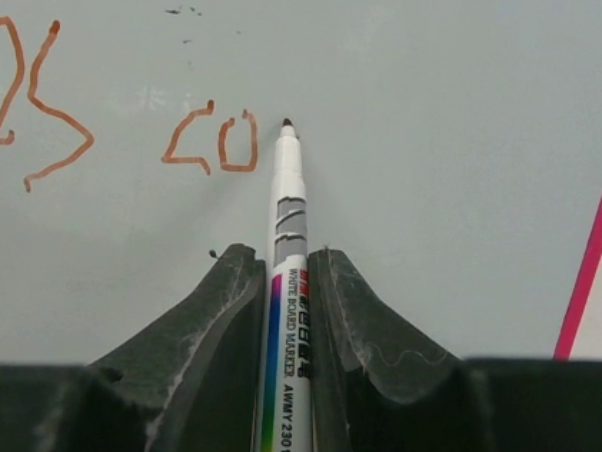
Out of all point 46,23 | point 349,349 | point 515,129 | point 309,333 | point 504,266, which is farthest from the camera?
point 504,266

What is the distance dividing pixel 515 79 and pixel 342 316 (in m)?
0.138

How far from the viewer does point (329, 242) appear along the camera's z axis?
22.5 cm

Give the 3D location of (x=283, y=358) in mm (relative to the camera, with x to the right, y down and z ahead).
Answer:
(-3, 24, 117)

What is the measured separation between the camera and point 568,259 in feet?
0.750

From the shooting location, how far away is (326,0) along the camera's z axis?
7.42 inches

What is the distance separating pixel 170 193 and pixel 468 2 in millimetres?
116

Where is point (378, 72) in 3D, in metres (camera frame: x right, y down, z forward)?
(0.025, -0.050, 0.199)

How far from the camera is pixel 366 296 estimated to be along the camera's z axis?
0.107m

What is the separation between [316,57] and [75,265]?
113mm

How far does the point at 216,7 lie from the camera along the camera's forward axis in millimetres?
188

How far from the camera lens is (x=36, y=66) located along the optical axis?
0.192 meters

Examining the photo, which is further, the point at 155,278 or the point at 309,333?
the point at 155,278

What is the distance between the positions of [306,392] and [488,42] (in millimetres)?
135

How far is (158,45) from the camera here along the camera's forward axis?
0.629ft

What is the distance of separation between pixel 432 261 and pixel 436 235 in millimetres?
10

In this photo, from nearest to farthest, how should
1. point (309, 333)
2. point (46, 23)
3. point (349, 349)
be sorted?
1. point (349, 349)
2. point (309, 333)
3. point (46, 23)

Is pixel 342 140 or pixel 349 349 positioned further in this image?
pixel 342 140

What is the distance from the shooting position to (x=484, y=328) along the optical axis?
0.789 feet

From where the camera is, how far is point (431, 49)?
0.645ft

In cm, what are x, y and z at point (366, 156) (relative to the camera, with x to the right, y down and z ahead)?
(2.2, -2.4, 21.2)

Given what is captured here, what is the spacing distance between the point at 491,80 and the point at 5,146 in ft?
0.532
